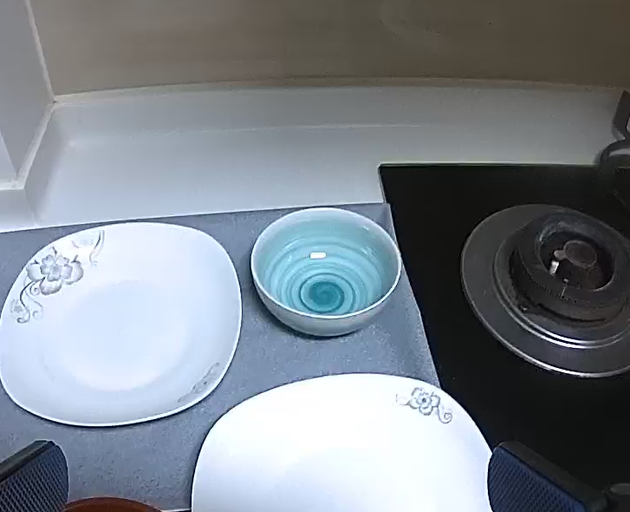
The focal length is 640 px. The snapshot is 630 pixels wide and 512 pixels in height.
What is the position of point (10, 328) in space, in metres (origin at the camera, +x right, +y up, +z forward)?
(-0.248, -0.057, 0.483)

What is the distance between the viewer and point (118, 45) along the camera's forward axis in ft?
2.076

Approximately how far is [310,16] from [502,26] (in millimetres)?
206

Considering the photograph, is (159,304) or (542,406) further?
(159,304)

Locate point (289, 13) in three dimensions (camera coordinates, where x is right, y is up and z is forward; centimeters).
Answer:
(-2.4, 24.7, 62.5)

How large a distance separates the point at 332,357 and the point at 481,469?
0.147 m

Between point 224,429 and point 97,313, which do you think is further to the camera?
point 97,313

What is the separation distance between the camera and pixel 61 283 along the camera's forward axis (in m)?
0.531

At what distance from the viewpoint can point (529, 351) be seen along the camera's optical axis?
50.7 cm

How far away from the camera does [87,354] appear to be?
1.616 feet

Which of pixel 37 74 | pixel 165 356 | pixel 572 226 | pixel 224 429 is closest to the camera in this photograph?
pixel 224 429

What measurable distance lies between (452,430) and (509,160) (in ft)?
1.149

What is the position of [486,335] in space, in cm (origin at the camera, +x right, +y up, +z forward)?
(14.2, -6.4, 52.0)

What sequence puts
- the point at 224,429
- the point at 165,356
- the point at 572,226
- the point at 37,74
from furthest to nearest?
the point at 37,74 > the point at 572,226 > the point at 165,356 > the point at 224,429

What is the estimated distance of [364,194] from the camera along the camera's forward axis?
63.7 centimetres

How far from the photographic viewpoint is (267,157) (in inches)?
26.56

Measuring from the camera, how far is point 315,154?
0.678 meters

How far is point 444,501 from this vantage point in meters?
0.418

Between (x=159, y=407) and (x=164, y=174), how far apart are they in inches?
11.34

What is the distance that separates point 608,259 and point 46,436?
49.3 cm

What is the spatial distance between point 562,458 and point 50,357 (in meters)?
0.407

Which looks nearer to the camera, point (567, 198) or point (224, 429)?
point (224, 429)

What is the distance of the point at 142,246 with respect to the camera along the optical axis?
0.552 m
